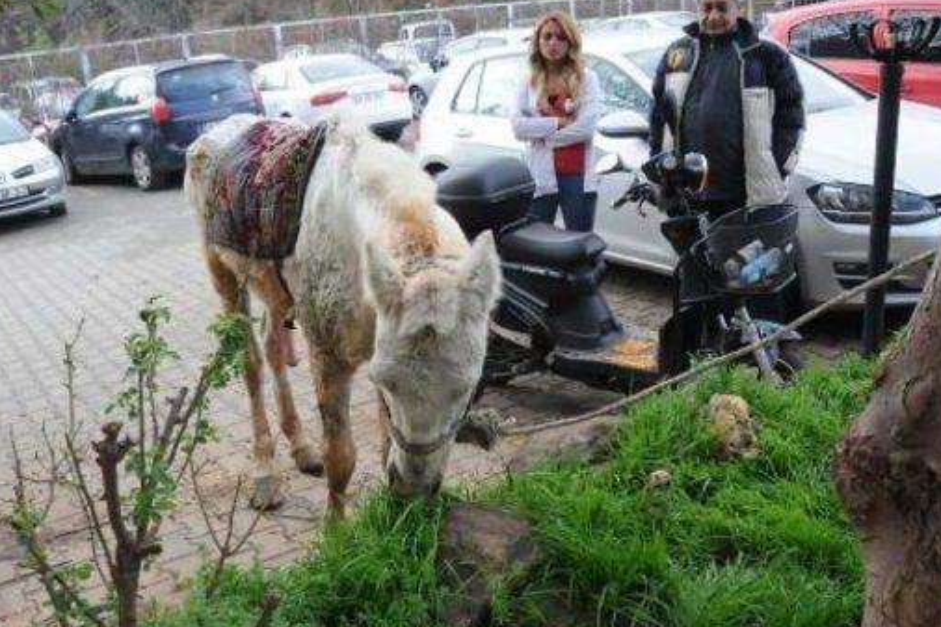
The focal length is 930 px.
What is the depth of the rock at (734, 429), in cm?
392.8
